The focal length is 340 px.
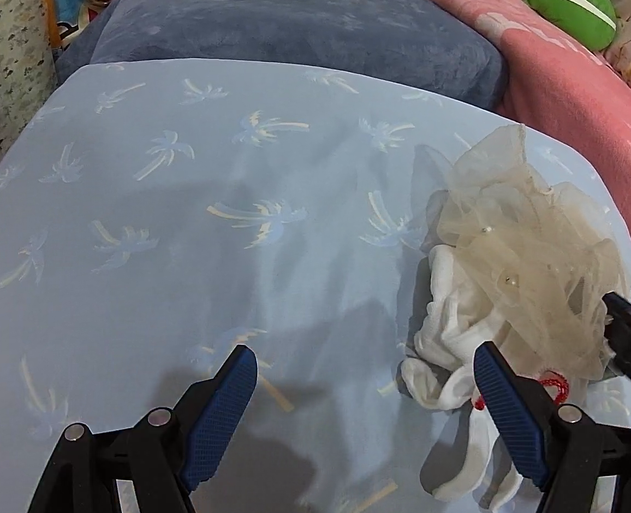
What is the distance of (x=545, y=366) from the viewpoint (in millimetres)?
118

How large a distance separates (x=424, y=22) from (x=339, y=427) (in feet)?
2.105

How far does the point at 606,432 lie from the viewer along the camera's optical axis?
5.2 cm

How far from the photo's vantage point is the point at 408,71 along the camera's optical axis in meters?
0.459

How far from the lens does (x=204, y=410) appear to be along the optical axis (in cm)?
8.0

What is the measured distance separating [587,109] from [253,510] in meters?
0.611

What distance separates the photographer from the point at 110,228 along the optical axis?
0.180 m

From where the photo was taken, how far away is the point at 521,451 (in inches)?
2.60

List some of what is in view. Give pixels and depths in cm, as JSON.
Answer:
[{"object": "white glove", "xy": [445, 331], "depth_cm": 14.2}]

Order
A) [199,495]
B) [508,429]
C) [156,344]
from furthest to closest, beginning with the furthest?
[156,344], [199,495], [508,429]

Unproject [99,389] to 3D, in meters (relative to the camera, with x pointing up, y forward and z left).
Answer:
(-0.064, 0.133, 0.111)

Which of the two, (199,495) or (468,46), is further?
(468,46)

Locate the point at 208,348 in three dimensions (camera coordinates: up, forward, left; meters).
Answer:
(-0.044, 0.153, 0.053)

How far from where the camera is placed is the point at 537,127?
0.461 metres

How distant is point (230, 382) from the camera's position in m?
0.096

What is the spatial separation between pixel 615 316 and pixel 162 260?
23.0 cm

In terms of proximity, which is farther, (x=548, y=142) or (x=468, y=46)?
(x=468, y=46)

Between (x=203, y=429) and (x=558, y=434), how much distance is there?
0.299 ft
